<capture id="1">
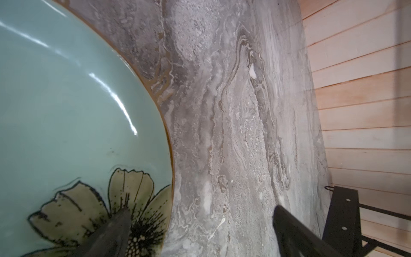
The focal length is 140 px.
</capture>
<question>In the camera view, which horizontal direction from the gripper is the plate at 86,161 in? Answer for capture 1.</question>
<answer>left</answer>
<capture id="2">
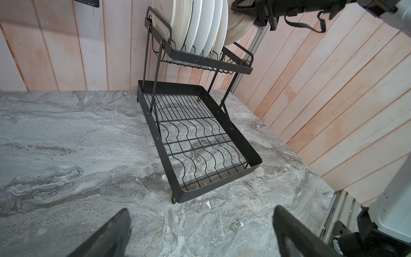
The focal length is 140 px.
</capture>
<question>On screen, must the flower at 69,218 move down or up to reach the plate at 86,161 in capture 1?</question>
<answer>up</answer>
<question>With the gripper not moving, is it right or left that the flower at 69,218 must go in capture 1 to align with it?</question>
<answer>right</answer>
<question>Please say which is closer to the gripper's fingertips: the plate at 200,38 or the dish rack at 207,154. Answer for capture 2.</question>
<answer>the plate</answer>
